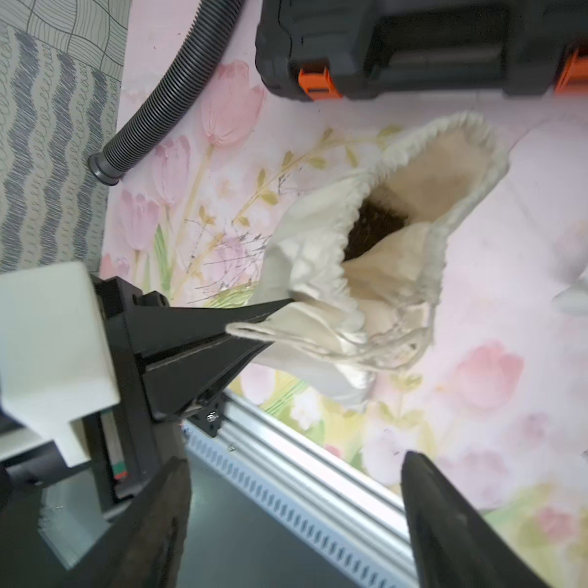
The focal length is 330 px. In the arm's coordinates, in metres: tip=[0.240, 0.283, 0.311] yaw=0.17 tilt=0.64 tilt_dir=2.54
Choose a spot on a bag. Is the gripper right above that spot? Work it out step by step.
Bag: at (351, 335)
Going straight down, the gripper lands at: (424, 329)
Gap right in the picture ~ 0.001 m
Gap up in the picture ~ 0.032 m
Picture right, in the arm's axes = (cos(yaw), sin(yaw)) = (cos(0.17), sin(0.17)) = (0.986, 0.169)
Picture up, in the arm's axes = (-sin(yaw), cos(yaw)) = (-0.169, 0.986)
Move = gap right * picture right + gap up * picture up = 0.001 * (0.986, 0.169) + 0.032 * (-0.169, 0.986) = (-0.004, 0.032) m
Goal = tip + move = (0.240, 0.283) + (-0.004, 0.032) = (0.236, 0.315) m
Distance to move = sqrt((-0.004)**2 + 0.032**2) = 0.032 m
Lined up (within 0.02 m)? 0.032 >= 0.02, so no
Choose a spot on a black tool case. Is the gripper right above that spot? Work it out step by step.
Black tool case: at (364, 47)
Going straight down, the gripper lands at: (424, 329)
Gap right in the picture ~ -0.046 m
Gap up in the picture ~ 0.246 m
Picture right, in the arm's axes = (cos(yaw), sin(yaw)) = (cos(0.17), sin(0.17)) = (0.986, 0.169)
Picture up, in the arm's axes = (-sin(yaw), cos(yaw)) = (-0.169, 0.986)
Move = gap right * picture right + gap up * picture up = -0.046 * (0.986, 0.169) + 0.246 * (-0.169, 0.986) = (-0.087, 0.235) m
Goal = tip + move = (0.240, 0.283) + (-0.087, 0.235) = (0.153, 0.518) m
Distance to move = sqrt((-0.087)**2 + 0.235**2) = 0.251 m
Lined up (within 0.02 m)? 0.251 >= 0.02, so no
